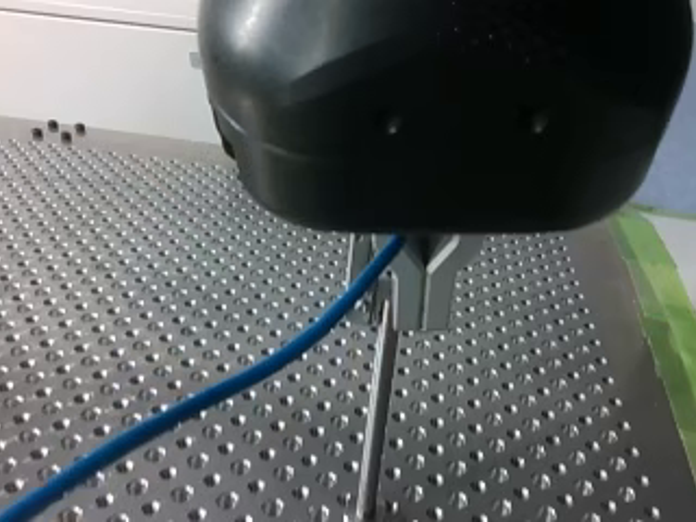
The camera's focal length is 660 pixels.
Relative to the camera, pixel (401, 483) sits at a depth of 0.301 metres.
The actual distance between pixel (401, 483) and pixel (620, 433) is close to 0.127 metres.
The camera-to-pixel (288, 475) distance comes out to 0.305 metres.
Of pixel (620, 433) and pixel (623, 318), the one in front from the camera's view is pixel (620, 433).
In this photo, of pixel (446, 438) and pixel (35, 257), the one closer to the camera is pixel (446, 438).
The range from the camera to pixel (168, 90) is 1.155 metres.
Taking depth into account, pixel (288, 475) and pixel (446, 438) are 0.083 metres apart.
